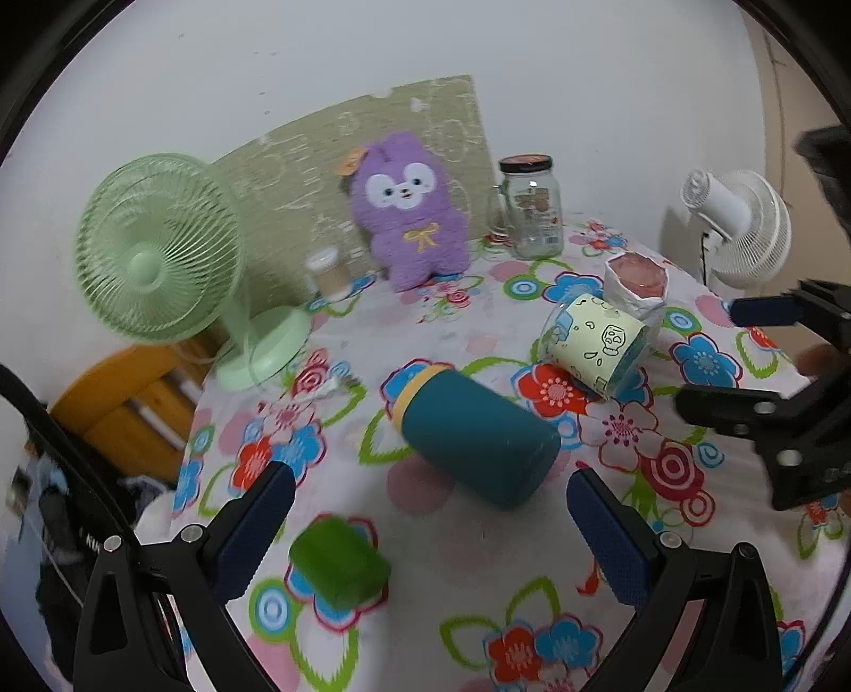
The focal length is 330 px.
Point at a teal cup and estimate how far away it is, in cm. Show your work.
Pixel: (474, 431)
Endpoints: (451, 478), (504, 397)
Size in pixels = √((504 − 451)² + (478 − 397)²) = 97 px
Real size ≈ 6.4 cm
Depth = focal length × real size ÷ size in pixels = 330 × 6.4 ÷ 97 = 21.8 cm
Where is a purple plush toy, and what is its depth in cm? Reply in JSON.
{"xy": [410, 208], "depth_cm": 38.1}
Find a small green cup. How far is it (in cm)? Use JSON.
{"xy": [341, 565], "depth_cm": 16.0}
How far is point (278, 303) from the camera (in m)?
0.51
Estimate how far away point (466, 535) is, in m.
0.20
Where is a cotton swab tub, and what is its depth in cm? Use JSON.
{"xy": [330, 272], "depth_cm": 45.2}
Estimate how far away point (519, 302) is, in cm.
36.3
